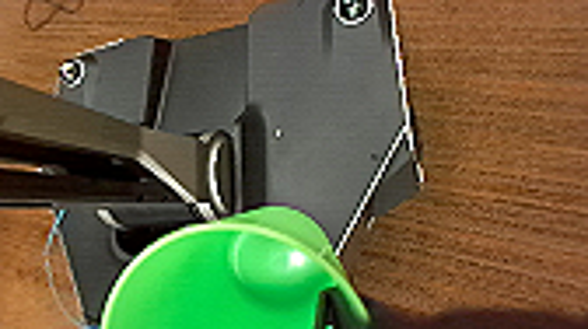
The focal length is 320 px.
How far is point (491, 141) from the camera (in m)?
0.65
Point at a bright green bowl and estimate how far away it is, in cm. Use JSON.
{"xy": [229, 285], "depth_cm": 17.9}
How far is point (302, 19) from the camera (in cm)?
49.0
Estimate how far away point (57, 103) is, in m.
0.23
